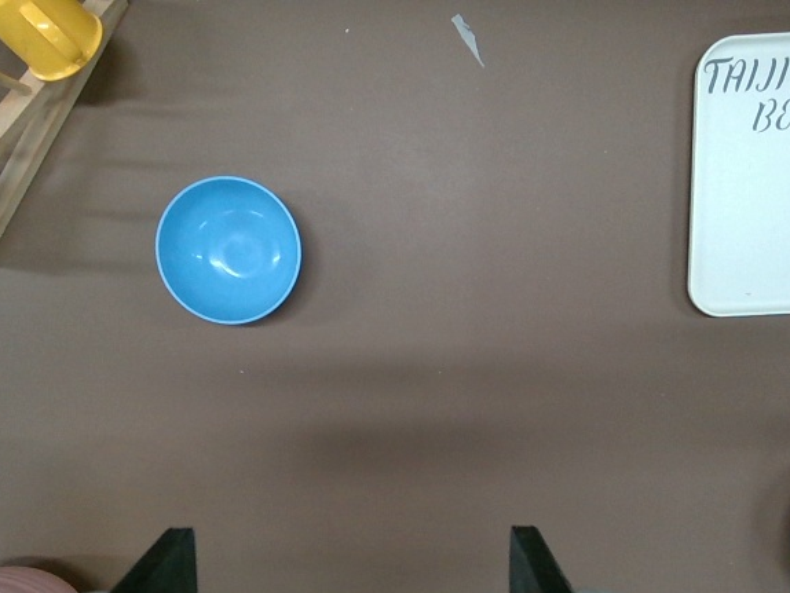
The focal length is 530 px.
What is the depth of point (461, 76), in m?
0.512
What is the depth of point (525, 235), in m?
0.534
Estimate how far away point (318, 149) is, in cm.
52.5
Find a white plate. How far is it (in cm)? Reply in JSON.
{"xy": [759, 124], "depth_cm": 51.4}
